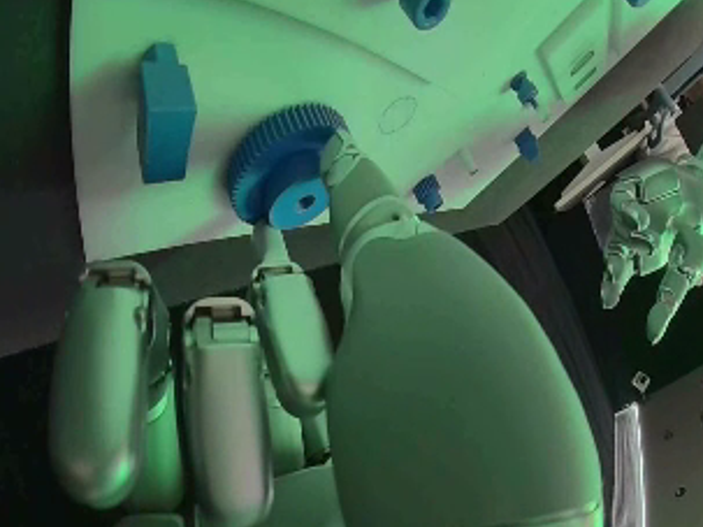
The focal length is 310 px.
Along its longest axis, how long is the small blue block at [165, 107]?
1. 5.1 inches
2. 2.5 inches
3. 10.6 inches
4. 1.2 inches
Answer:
4
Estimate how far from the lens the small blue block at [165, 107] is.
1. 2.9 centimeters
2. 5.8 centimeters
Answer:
2
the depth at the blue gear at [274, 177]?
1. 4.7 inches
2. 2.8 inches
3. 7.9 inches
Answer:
1
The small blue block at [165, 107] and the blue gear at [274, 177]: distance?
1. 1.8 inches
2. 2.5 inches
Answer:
2
